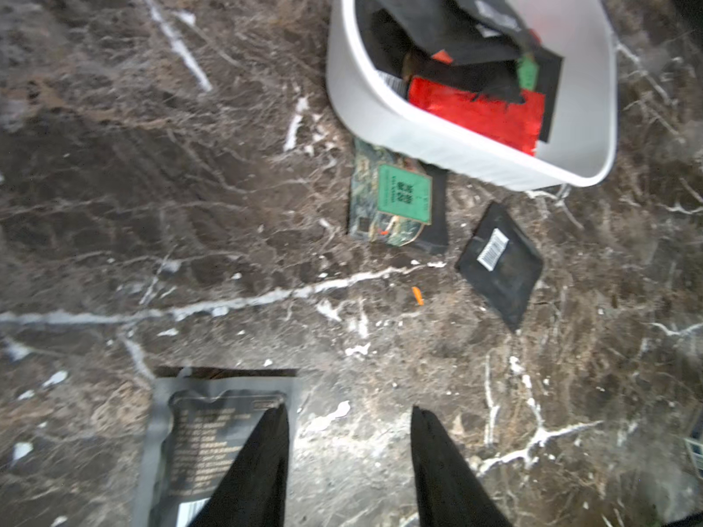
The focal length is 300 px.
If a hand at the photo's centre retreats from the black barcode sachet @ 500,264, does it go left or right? Left.
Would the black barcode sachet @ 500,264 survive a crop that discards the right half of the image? No.
